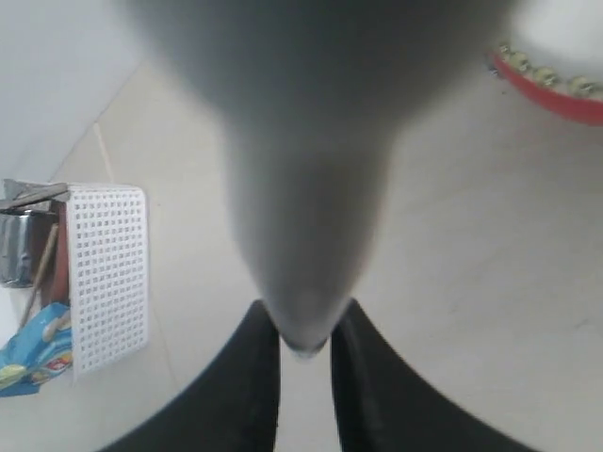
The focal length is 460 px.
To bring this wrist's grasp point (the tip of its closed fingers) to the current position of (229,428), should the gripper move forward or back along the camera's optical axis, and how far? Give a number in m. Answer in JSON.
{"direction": "back", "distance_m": 0.056}

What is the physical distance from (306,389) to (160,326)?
8.62 inches

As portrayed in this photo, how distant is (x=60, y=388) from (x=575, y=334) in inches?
29.53

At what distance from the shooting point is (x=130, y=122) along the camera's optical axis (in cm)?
55.1

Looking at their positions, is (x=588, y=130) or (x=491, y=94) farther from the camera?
(x=491, y=94)

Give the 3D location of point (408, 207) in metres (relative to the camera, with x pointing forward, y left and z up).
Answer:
(0.324, -0.076, -0.002)

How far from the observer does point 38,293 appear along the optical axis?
513 mm

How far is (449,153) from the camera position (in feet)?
0.991

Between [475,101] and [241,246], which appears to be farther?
[241,246]

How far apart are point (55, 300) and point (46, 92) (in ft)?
0.740

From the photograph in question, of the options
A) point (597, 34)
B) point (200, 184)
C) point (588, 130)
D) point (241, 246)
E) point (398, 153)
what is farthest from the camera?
point (200, 184)

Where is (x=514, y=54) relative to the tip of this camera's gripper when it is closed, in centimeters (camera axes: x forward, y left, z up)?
(5.6, -7.9, 8.8)

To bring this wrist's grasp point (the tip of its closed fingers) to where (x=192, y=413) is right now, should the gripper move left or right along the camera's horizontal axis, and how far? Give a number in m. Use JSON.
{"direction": "left", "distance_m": 0.017}

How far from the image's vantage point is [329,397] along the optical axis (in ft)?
1.261

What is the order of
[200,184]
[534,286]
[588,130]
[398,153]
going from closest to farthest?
[588,130] → [534,286] → [398,153] → [200,184]

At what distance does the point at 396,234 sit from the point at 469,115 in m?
0.095

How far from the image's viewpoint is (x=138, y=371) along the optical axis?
584 mm

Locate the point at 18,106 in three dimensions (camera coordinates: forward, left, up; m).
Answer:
(0.519, 0.311, 0.109)

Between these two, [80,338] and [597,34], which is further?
[80,338]

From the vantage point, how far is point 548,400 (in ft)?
0.904

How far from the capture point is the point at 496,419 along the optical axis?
29.6cm

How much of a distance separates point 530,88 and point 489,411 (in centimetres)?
21.6

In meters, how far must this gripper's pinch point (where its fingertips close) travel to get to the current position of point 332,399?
0.293

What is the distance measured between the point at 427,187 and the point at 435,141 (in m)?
0.031

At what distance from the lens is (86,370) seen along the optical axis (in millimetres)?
501

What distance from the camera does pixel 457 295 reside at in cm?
30.6

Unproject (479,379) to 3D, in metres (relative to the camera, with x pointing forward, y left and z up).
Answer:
(0.302, -0.116, -0.113)
